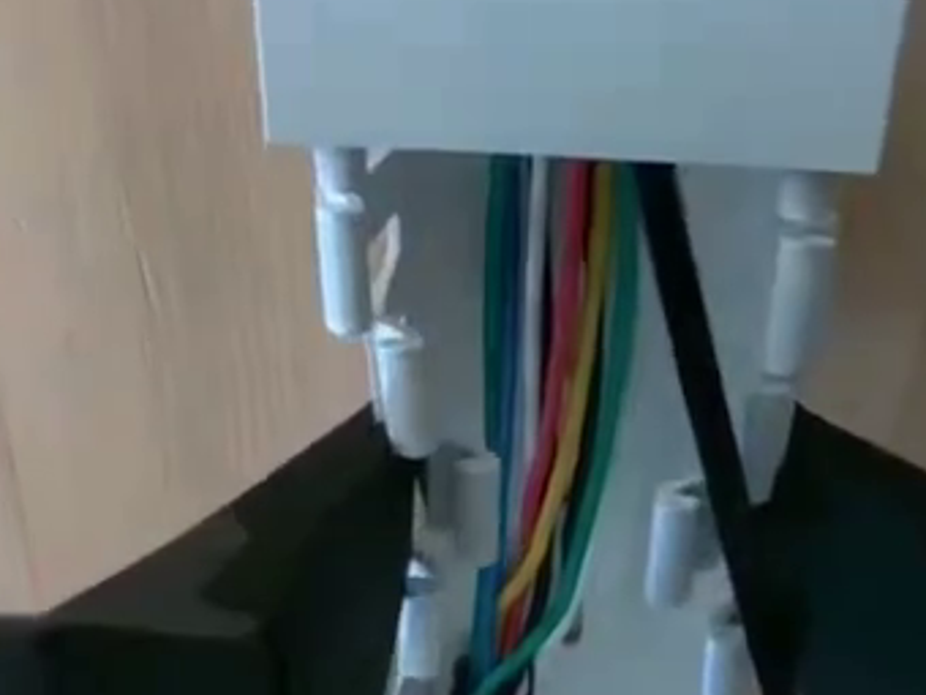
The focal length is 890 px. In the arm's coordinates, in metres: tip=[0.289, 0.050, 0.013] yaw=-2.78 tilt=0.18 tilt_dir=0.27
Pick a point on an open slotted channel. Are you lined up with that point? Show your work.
Open slotted channel: at (404, 372)
Where the gripper would land: (573, 433)
Error right in the image ≈ -0.015 m
Error up in the image ≈ 0.017 m
Image right, in the arm's axes = (cos(yaw), sin(yaw)) = (cos(-2.78), sin(-2.78)) = (-0.935, -0.354)
Image up, in the arm's axes = (-sin(yaw), cos(yaw)) = (0.354, -0.935)
Move = error right · image right + error up · image up = -0.015 · (-0.935, -0.354) + 0.017 · (0.354, -0.935) = (0.020, -0.011) m
New position = tip + move = (0.289, 0.050) + (0.020, -0.011) = (0.309, 0.039) m
Distance to move = √(0.020² + (-0.011)²) = 0.023 m
Lined up (within 0.02 m)? 0.023 ≥ 0.02, so no
